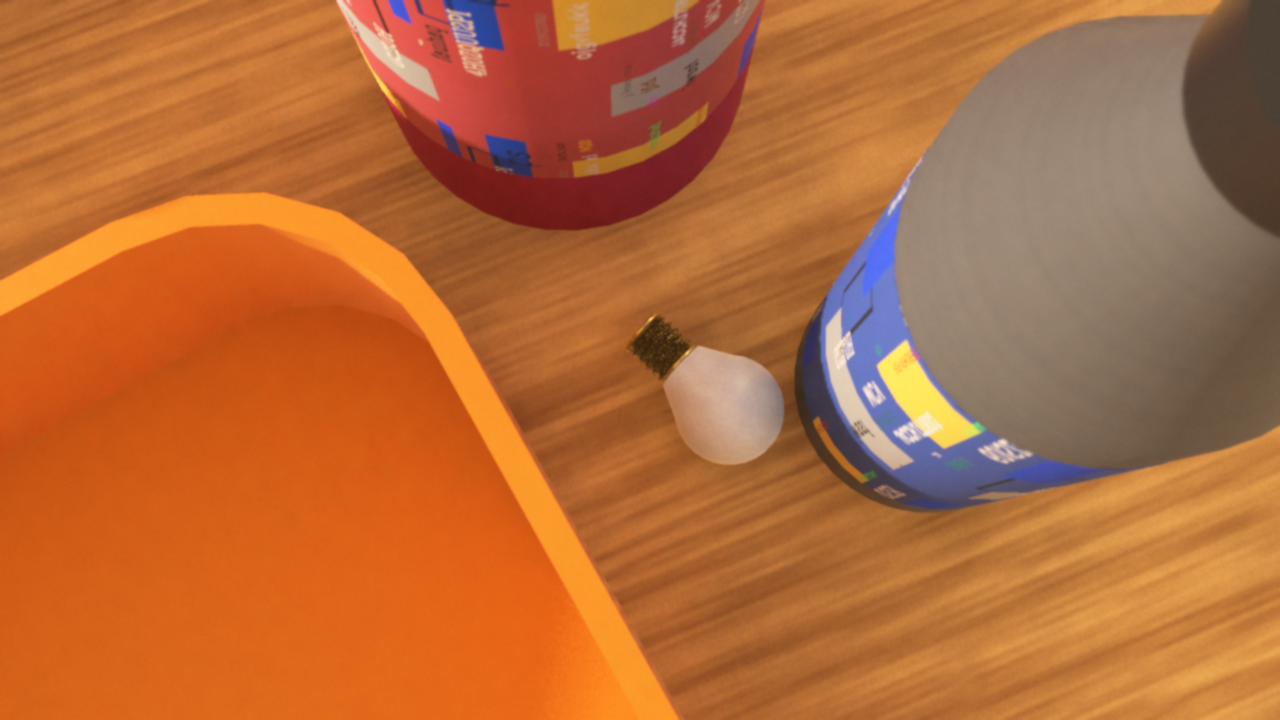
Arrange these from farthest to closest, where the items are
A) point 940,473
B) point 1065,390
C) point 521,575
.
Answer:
point 521,575 > point 940,473 > point 1065,390

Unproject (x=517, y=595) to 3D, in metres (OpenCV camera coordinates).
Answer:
(-0.027, 0.053, 0.286)

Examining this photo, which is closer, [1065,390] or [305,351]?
[1065,390]

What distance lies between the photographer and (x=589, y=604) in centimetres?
21.9

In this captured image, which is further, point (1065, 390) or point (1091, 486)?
point (1091, 486)

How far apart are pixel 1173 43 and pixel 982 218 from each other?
0.030 meters

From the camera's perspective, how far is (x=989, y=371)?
0.541 ft

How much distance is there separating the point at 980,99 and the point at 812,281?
136 mm

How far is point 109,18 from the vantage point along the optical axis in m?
0.312

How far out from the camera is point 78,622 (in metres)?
0.284

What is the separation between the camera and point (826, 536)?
0.959 feet

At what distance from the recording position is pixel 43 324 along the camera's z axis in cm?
23.9

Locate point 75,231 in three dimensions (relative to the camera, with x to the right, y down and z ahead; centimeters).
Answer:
(-13.4, -3.0, 30.3)

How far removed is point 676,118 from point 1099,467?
0.111 meters

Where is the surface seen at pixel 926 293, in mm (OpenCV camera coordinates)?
(38, -9, 172)

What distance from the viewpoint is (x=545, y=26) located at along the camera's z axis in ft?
0.632

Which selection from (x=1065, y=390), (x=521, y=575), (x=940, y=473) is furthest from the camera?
(x=521, y=575)

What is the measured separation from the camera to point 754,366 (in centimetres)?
28.0

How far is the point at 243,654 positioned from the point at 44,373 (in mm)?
74

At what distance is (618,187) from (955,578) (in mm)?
117

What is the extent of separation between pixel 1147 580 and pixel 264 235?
0.678 ft

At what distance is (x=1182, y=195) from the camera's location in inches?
5.21

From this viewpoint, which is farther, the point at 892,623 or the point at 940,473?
the point at 892,623
